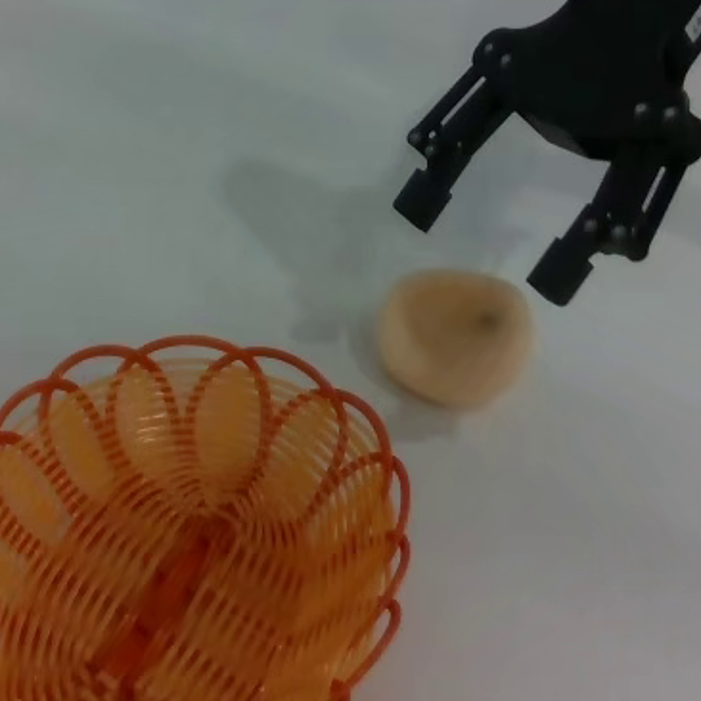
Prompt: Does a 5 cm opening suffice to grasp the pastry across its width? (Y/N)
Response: N

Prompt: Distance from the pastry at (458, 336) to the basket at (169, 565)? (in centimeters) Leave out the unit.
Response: 17.6

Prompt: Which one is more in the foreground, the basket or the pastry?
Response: basket

